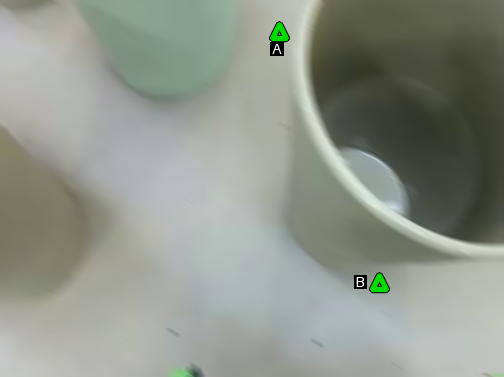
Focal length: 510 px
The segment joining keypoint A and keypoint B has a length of 15.3 cm.
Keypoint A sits 28.8 cm from the camera.
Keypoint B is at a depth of 25.5 cm.
